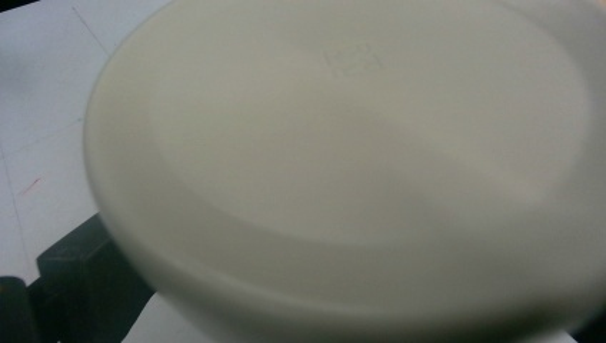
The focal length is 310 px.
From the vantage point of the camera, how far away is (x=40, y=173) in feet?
0.619

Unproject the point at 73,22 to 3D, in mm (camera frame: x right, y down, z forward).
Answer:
(-229, -151, 308)

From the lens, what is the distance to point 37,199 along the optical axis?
0.580ft

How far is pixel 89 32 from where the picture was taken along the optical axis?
295 mm

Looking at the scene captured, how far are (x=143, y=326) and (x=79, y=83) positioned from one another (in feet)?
0.686

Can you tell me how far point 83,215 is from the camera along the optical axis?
16.7 cm

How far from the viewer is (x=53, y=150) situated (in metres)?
0.200

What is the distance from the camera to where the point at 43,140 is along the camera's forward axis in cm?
20.7

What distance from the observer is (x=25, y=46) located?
0.940 ft

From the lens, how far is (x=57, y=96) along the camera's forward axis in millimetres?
237

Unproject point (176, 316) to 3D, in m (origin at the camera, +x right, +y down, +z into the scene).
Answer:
(-0.053, 0.062, 0.132)

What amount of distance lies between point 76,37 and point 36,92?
0.080 m

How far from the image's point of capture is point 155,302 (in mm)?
136

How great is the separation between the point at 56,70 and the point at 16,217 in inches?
5.91

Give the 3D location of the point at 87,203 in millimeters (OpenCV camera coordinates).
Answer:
(-120, 18, 172)

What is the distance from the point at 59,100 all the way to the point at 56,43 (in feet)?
0.313
